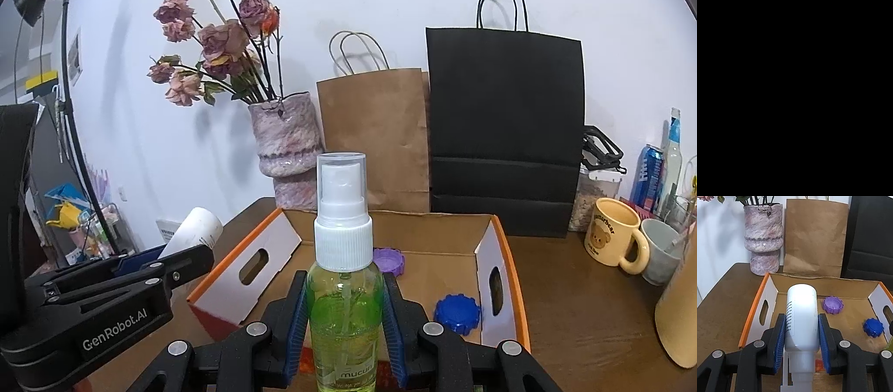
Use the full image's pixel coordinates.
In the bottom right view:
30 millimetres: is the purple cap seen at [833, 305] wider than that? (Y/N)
Y
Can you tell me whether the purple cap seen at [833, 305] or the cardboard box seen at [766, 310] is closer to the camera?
the cardboard box
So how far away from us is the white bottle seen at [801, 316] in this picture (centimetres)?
10.8 centimetres
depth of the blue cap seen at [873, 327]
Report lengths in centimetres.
29.1 centimetres
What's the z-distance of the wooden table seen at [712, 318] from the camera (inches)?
11.4 inches
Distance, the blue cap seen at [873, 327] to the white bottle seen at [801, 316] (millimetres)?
264 millimetres
